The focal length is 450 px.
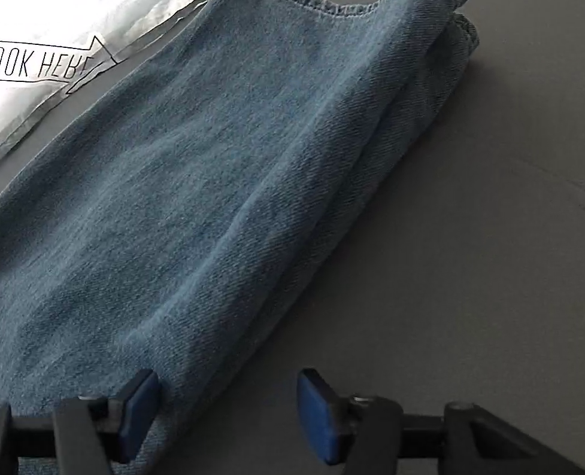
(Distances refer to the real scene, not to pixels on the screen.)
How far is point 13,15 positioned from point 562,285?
420 mm

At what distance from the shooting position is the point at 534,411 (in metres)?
0.132

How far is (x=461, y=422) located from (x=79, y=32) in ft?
1.338

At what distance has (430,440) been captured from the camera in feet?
0.274

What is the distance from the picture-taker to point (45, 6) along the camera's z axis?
0.992 ft

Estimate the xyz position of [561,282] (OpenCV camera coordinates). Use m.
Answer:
(0.109, 0.016, 0.154)

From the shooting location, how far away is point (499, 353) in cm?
14.7

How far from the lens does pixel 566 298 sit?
0.150m

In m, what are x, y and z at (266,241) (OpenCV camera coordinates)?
(-0.008, 0.001, 0.136)

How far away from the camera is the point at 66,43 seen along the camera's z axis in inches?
13.23

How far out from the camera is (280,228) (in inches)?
5.40

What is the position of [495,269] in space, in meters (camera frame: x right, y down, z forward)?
(0.082, 0.012, 0.166)

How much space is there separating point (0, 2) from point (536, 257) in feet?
1.341

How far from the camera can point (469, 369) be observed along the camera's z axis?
0.484ft

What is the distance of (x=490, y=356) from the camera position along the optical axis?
0.485ft

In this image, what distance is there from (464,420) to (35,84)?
413mm

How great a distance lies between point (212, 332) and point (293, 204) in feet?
0.153
